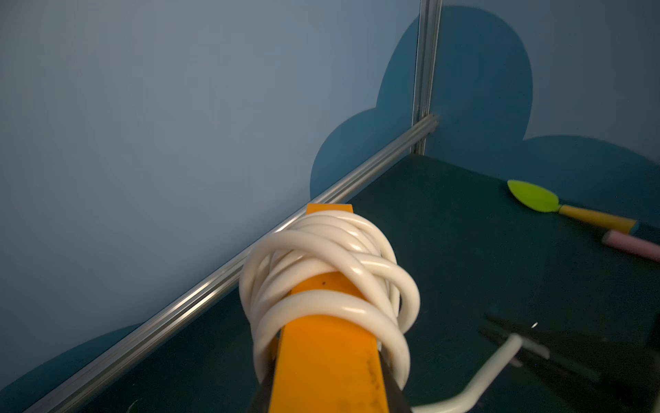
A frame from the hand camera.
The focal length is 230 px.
(1) In this photo, does the spot at pixel (147,62) lie less than 18 centimetres from the point the shot was taken from? Return a boolean.
Solution: false
(2) how far away is the spot at pixel (82,232) from the camera in this shot
Solution: approximately 30.0 centimetres
(3) How far away does the spot at pixel (420,237) sit from the point where this was shot?
Solution: approximately 49.6 centimetres
(4) Which is further off, the spot at pixel (368,173) or the spot at pixel (152,110)?
Solution: the spot at pixel (368,173)
(5) So how far away from us is the spot at pixel (257,297) in this picture?
Solution: approximately 9.5 centimetres
(6) Please tell me the depth of the spot at pixel (156,238) as seen from the camera.
Solution: approximately 36.4 centimetres
(7) The spot at pixel (147,62) to the spot at pixel (368,173), how far?
Solution: approximately 43.3 centimetres
